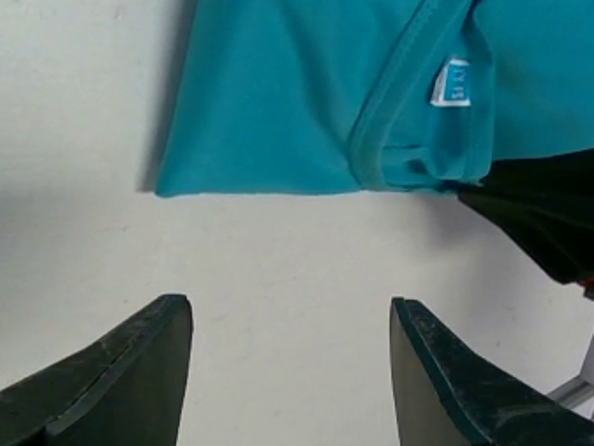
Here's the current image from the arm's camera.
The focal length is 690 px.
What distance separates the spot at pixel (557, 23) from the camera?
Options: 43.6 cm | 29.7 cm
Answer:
43.6 cm
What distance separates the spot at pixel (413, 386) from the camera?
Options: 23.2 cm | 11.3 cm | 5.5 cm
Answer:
11.3 cm
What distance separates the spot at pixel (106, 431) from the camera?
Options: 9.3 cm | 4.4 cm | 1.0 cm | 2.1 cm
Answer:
9.3 cm
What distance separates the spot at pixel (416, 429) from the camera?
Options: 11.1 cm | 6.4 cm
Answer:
11.1 cm
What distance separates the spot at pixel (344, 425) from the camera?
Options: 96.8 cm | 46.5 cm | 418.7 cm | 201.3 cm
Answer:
46.5 cm
